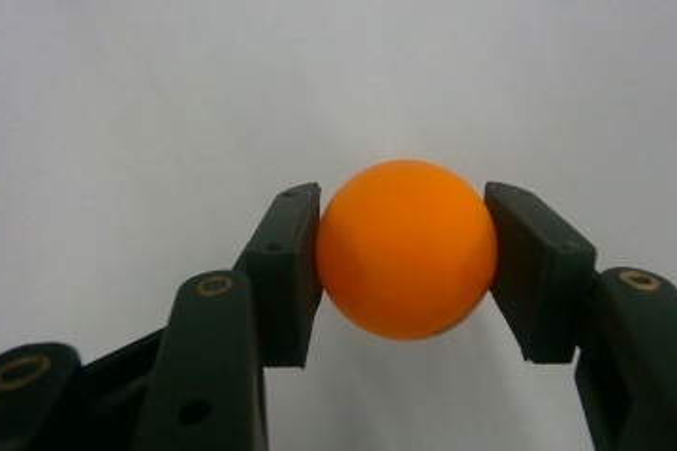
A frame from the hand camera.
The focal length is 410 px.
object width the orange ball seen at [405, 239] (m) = 0.041
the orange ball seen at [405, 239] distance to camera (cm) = 8.7
